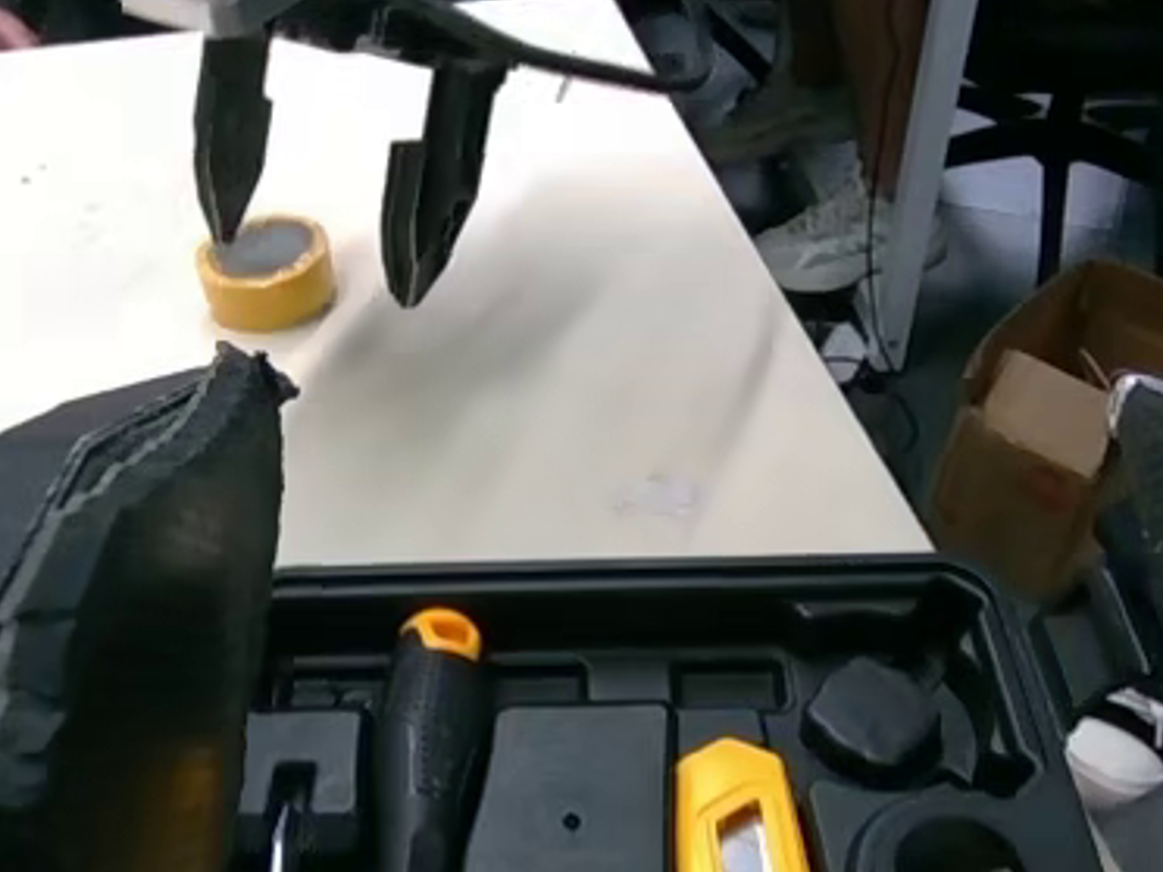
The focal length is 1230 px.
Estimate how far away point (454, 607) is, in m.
0.303
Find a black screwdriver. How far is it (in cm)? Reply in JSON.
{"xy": [429, 729], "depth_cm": 27.8}
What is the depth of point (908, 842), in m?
0.257
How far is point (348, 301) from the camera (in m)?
0.469
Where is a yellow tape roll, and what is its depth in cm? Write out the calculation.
Location: (270, 282)
Endpoints: (208, 294), (330, 253)
Span in pixels = √((330 - 208)² + (294 - 253)²) = 129 px
True span ≈ 4.6 cm
Distance from the camera = focal length × true span / span in pixels = 1230 × 4.6 / 129 = 43.9 cm
